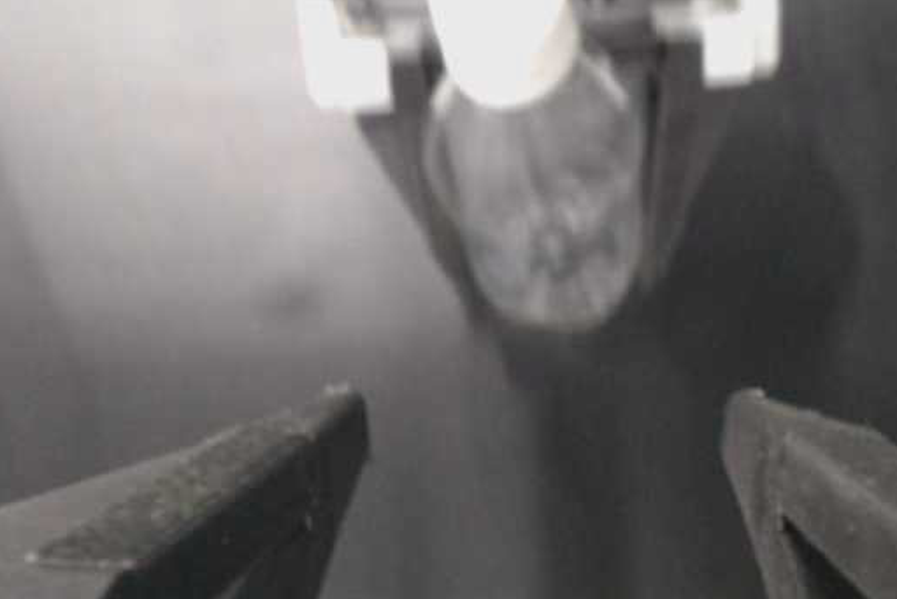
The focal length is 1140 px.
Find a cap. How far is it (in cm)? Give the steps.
Pixel: (495, 14)
Edges: (435, 36), (572, 2)
Size in pixels = sqrt((572 - 435)**2 + (36 - 2)**2) = 141 px
Actual size ~ 3.3 cm
Distance from the camera = focal length * actual size / size in pixels = 1140 * 3.3 / 141 = 26.7 cm
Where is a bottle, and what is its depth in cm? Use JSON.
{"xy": [545, 204], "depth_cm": 32.4}
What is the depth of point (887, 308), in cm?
42.6
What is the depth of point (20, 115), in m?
0.482
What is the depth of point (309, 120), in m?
0.467
